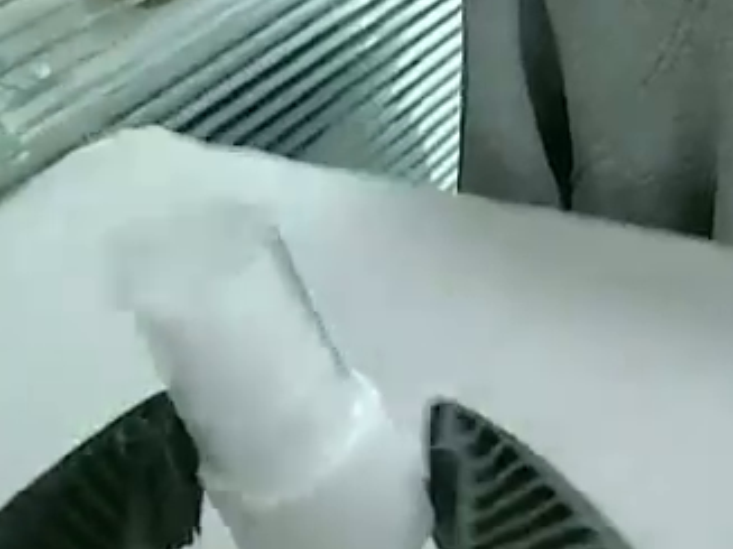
pixel (x=539, y=274) observed depth (centimeters) = 52.2
d(pixel (x=583, y=326), pixel (x=574, y=137)) (centimeters) = 13.0
estimated 3D distance, pixel (x=539, y=274) to pixel (x=682, y=270) (centimeters) = 6.8
pixel (x=682, y=270) z distance from camera (centimeters) = 50.3
pixel (x=574, y=137) range from camera (centimeters) = 56.7
